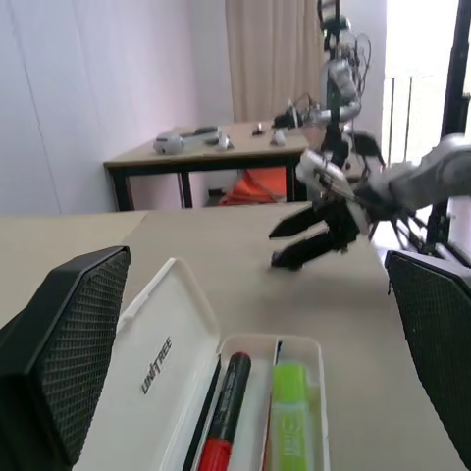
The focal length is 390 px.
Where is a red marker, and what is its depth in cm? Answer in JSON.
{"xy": [217, 451], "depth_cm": 24.1}
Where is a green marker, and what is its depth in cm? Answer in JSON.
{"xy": [290, 442], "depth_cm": 23.9}
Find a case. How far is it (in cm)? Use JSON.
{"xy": [151, 419], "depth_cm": 23.9}
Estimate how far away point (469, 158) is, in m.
0.387
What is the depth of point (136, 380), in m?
0.238
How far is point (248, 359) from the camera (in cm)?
32.2
